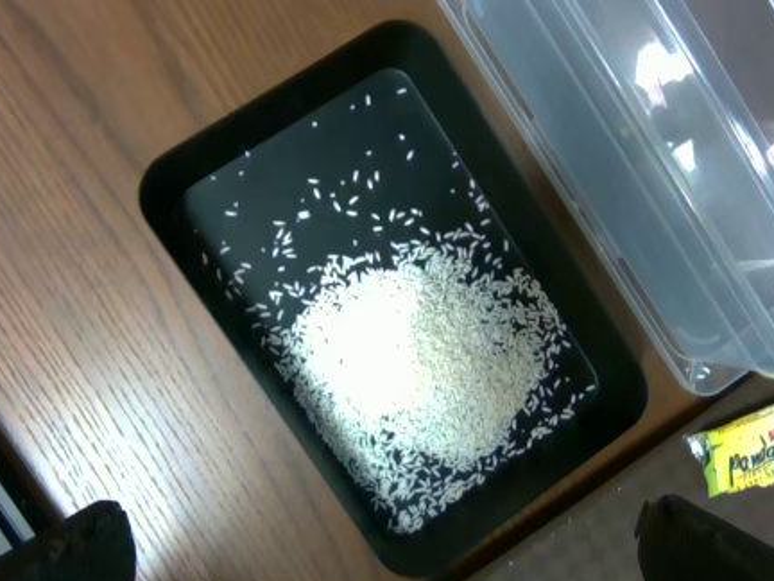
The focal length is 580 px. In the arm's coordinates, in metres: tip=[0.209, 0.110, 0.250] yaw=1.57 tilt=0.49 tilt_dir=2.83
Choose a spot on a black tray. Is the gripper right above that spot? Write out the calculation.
Black tray: at (396, 51)
Spot straight below the gripper: (310, 384)
Offset right in the image ≈ 0.048 m
Offset up in the image ≈ 0.200 m
Image right, in the arm's axes = (cos(yaw), sin(yaw)) = (cos(1.57), sin(1.57)) = (0.001, 1.000)
Image up, in the arm's axes = (-sin(yaw), cos(yaw)) = (-1.000, 0.001)
Move = offset right · image right + offset up · image up = 0.048 · (0.001, 1.000) + 0.200 · (-1.000, 0.001) = (-0.200, 0.048) m
Goal = tip + move = (0.209, 0.110) + (-0.200, 0.048) = (0.009, 0.158) m
Length of the move = √((-0.200)² + 0.048²) = 0.206 m
Lined up (within 0.02 m)? 0.206 ≥ 0.02, so no
